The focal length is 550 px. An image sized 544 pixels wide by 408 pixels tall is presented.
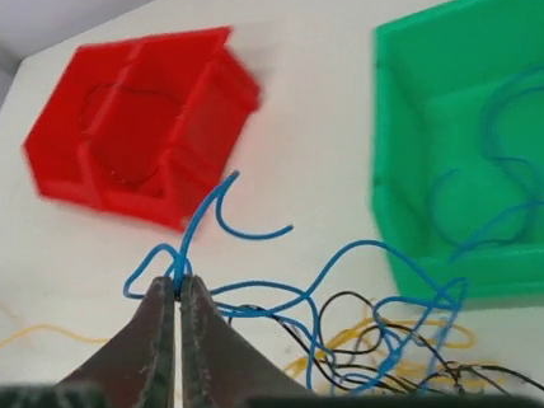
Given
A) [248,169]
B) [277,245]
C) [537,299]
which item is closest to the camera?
[537,299]

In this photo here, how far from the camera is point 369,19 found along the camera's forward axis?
512 mm

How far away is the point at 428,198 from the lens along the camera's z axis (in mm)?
394

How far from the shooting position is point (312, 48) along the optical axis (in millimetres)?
531

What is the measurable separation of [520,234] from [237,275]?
0.665ft

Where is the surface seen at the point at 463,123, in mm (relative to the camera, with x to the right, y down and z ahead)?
(131, -56, 411)

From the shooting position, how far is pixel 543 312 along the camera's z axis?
33.2 cm

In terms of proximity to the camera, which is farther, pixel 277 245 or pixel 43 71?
pixel 43 71

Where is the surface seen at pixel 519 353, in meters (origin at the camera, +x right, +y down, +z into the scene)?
(0.135, 0.084, 0.327)

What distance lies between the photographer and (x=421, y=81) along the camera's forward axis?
1.368ft

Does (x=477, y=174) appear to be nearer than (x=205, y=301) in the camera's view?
No

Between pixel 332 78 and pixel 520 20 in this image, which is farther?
pixel 332 78

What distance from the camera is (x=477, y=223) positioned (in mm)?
372

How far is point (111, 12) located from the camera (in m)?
0.800

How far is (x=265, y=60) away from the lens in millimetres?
558

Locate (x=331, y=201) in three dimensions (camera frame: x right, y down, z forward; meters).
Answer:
(0.043, -0.002, 0.438)

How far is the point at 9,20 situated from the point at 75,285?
53.4cm

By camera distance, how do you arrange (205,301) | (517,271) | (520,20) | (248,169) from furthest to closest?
(248,169), (520,20), (517,271), (205,301)

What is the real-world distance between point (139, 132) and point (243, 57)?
13.5 cm

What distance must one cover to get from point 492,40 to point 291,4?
0.252 meters

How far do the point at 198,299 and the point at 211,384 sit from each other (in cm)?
4.5

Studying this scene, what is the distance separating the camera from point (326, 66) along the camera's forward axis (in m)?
0.510

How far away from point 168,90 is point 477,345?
0.377 m
